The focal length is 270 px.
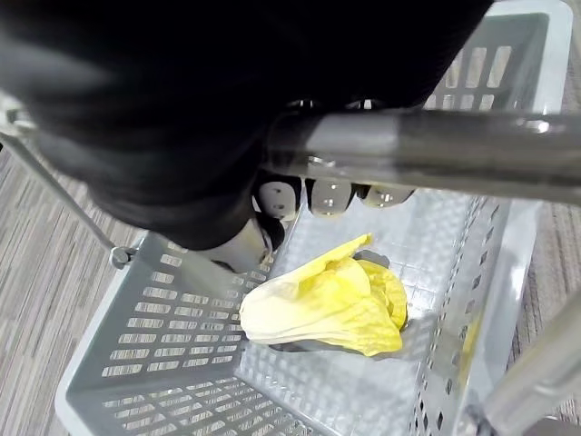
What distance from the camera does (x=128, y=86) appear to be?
0.135 feet

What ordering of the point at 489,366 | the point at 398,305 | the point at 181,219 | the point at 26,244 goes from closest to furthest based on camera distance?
1. the point at 181,219
2. the point at 489,366
3. the point at 398,305
4. the point at 26,244

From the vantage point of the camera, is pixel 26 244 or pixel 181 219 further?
pixel 26 244

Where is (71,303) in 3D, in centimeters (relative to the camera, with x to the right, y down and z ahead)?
(-63.9, 22.6, 82.2)

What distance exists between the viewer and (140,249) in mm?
245

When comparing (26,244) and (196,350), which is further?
(26,244)

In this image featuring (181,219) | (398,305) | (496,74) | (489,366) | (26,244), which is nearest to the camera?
(181,219)

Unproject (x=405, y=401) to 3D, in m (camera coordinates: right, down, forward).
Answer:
(0.129, 0.182, 0.288)

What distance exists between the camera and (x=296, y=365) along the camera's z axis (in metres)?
0.317

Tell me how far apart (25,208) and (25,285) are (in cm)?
42.3

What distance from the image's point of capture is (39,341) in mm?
812

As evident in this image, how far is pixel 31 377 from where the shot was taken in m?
0.769

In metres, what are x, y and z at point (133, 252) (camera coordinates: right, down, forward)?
(-0.135, 0.022, 0.247)

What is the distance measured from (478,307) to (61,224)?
1.273m

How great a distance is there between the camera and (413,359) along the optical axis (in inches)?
10.82

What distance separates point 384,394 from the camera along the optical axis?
289 millimetres

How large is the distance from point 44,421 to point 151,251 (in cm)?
82.3

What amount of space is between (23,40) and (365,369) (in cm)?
33.4

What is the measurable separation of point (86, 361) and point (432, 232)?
0.349 meters

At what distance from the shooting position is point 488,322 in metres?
0.109

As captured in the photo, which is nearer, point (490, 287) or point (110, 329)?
point (490, 287)

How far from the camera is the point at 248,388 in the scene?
0.326 metres

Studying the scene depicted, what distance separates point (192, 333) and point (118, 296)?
0.093 meters
